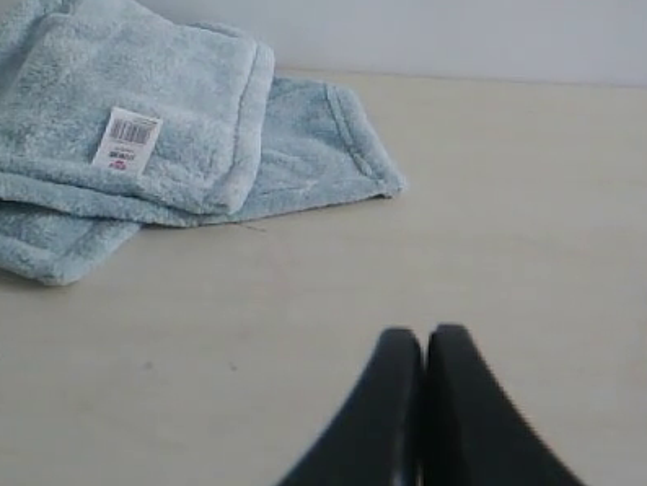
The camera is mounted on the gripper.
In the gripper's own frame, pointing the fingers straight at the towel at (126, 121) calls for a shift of 178 millimetres left and 68 millimetres down.
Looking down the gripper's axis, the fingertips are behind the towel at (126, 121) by 367 millimetres.
